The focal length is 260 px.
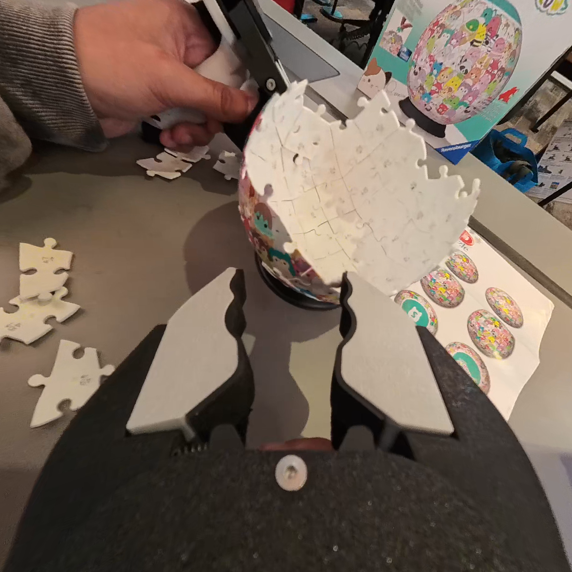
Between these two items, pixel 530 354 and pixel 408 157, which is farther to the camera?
pixel 530 354

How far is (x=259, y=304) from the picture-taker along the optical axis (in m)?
0.184

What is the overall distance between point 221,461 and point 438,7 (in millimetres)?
473

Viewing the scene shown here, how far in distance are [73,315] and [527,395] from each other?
0.336 metres

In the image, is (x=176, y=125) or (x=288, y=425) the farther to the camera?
(x=176, y=125)

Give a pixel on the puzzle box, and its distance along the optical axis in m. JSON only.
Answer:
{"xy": [469, 59], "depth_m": 0.308}

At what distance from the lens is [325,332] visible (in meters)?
0.187

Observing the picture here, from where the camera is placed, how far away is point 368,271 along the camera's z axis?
0.557ft

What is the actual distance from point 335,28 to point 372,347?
11.675 ft

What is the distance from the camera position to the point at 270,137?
0.150 metres

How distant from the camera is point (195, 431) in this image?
6.2 centimetres

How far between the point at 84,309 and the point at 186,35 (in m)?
0.187

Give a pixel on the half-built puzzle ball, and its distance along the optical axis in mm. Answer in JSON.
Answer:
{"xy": [352, 202], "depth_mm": 189}

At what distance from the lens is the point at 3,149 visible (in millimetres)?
149

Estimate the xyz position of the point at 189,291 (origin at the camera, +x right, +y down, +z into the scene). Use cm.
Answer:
(-6.4, 0.4, 17.5)

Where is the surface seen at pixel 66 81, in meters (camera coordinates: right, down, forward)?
(-0.122, -0.114, 0.152)

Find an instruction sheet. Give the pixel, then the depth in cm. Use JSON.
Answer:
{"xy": [479, 318], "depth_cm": 23.2}

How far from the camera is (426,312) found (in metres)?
0.222

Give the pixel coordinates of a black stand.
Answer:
(295, 299)

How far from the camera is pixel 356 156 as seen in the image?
183 millimetres

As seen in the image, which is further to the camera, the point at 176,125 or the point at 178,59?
the point at 176,125
